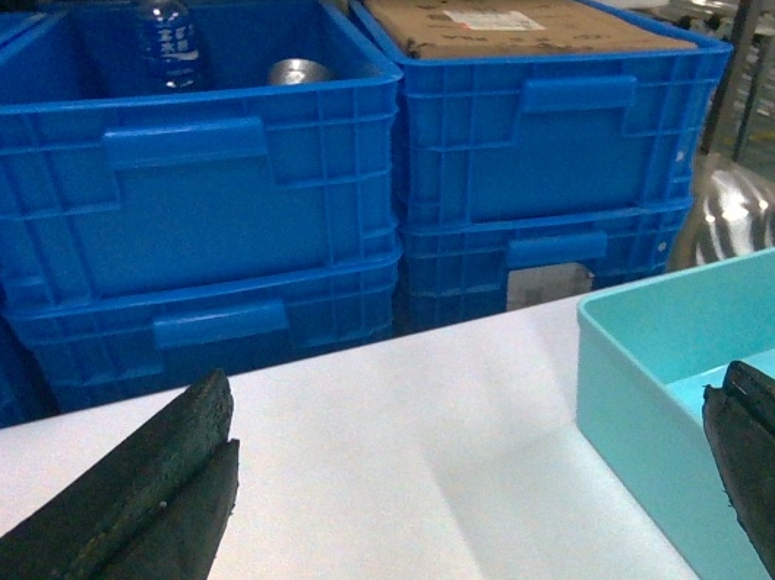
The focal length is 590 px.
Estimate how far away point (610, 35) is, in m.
0.627
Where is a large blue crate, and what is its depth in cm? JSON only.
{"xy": [111, 192], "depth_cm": 41.8}
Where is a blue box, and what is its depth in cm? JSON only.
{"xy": [101, 352], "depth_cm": 47.8}
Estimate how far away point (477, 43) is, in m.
0.582
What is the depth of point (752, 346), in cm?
47.1
